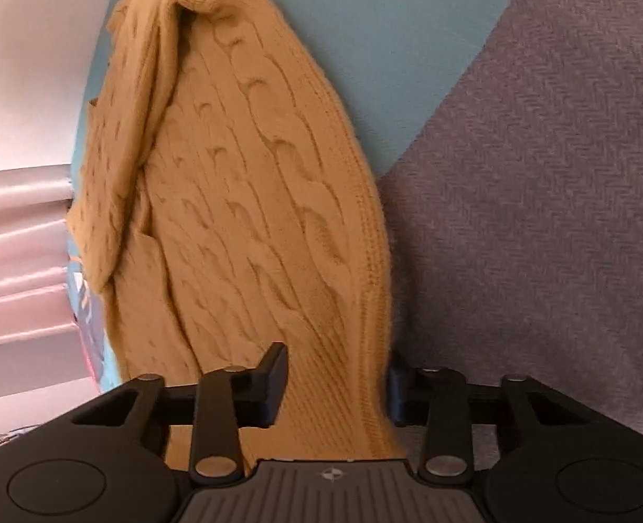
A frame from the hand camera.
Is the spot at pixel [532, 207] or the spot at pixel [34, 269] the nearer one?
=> the spot at pixel [532, 207]
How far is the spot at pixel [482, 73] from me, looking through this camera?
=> 4.5 in
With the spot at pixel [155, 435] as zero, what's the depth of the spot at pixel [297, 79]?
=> 3.4 in
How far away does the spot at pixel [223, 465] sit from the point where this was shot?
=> 2.3 in
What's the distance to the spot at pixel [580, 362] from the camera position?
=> 4.0 in
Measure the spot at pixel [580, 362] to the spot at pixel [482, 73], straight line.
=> 3.9 in
